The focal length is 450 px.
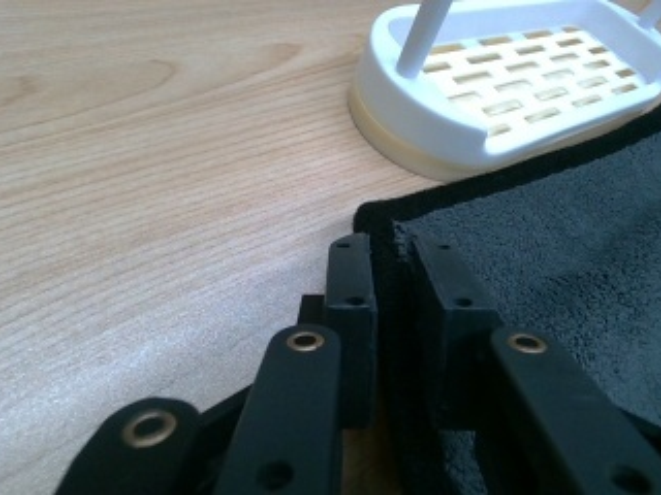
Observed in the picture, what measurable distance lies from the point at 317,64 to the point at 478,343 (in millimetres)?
137

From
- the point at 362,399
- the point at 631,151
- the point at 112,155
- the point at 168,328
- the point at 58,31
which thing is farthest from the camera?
the point at 631,151

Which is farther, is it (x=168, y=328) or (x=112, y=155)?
(x=112, y=155)

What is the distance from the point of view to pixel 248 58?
6.58 inches

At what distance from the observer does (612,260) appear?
141 millimetres

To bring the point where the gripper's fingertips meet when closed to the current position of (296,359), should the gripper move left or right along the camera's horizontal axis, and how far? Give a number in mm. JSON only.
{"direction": "left", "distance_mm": 19}

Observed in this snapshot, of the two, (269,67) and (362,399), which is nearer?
(362,399)

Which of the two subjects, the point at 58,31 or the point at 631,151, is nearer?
the point at 58,31

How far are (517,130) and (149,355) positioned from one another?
0.136 meters

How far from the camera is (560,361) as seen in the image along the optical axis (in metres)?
0.064

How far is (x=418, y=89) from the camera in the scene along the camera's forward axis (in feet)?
0.443

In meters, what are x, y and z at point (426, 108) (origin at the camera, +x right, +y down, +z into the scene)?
(0.029, -0.042, 0.134)

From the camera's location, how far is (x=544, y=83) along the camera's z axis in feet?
0.602

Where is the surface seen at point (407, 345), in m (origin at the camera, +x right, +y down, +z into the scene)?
(0.016, 0.021, 0.094)

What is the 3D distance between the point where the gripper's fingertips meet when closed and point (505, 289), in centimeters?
3.3

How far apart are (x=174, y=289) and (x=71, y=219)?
3.3 cm

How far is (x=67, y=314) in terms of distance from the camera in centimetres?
10.2

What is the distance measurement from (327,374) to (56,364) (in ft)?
0.217

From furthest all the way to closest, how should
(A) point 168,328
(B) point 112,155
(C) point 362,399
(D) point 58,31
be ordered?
(D) point 58,31 → (B) point 112,155 → (A) point 168,328 → (C) point 362,399

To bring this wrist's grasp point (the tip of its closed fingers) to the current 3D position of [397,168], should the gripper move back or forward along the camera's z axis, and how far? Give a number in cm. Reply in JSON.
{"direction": "forward", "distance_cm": 4.0}

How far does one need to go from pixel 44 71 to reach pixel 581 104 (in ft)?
0.647

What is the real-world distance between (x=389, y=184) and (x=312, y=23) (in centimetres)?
9.1

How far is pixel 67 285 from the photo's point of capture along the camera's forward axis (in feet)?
0.345

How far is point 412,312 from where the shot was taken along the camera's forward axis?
0.098m

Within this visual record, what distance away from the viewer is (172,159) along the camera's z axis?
13.3 centimetres

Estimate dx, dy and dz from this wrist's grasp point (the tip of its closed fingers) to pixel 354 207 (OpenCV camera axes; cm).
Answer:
(-0.7, -1.9, 2.4)

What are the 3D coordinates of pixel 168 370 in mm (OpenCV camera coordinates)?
(-36, 27, 100)
